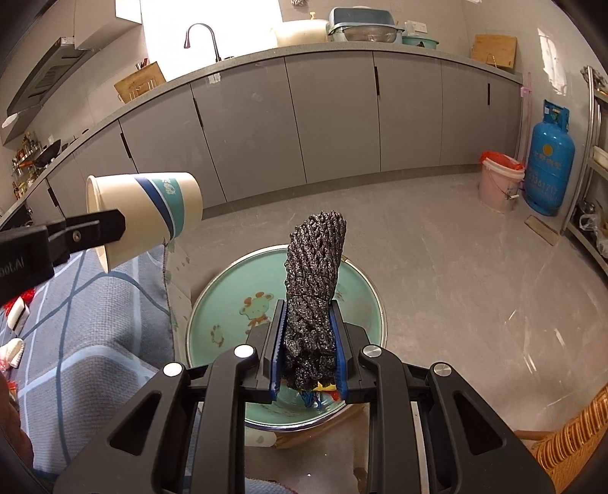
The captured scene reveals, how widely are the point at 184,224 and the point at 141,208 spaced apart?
0.133 ft

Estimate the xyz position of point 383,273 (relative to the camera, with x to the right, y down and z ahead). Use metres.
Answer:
(0.274, 0.081, 0.778)

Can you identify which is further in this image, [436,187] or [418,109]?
[436,187]

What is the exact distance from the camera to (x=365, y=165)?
1.148 meters

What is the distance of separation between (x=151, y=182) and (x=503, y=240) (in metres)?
1.184

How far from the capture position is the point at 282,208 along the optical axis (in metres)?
1.186

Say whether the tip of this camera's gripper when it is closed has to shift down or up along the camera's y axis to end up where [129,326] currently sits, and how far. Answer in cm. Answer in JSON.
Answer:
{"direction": "down", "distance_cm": 3.3}

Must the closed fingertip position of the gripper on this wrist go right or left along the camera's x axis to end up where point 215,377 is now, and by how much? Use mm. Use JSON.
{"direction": "left", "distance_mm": 29}

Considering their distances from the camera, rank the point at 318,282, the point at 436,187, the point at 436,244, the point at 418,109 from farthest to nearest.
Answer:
the point at 436,187
the point at 418,109
the point at 436,244
the point at 318,282

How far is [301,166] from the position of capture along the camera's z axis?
111.3 centimetres

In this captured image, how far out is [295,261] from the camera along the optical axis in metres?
0.134

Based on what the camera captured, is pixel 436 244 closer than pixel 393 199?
Yes

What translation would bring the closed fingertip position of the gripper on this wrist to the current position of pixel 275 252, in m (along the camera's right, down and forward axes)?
(-0.039, -0.033, 0.173)

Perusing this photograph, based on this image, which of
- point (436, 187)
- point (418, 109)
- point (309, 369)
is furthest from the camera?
point (436, 187)

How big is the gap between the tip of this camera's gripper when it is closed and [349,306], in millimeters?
180

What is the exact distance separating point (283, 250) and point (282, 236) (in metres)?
0.722

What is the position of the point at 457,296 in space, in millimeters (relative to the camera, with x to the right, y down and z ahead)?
(504, 153, 645)

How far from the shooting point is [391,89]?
886 mm

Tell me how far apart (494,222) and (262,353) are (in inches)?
48.89

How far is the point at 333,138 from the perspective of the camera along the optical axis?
1035 mm

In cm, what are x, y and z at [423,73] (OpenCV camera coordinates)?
(60.3, -89.1, 82.0)

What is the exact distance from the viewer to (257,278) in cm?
32.4

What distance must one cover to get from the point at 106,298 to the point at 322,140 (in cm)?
108.4

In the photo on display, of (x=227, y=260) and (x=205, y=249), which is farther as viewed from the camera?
(x=205, y=249)

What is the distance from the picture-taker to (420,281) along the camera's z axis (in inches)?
28.36

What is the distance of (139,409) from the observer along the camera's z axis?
43 millimetres

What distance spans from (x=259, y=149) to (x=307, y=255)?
103.5cm
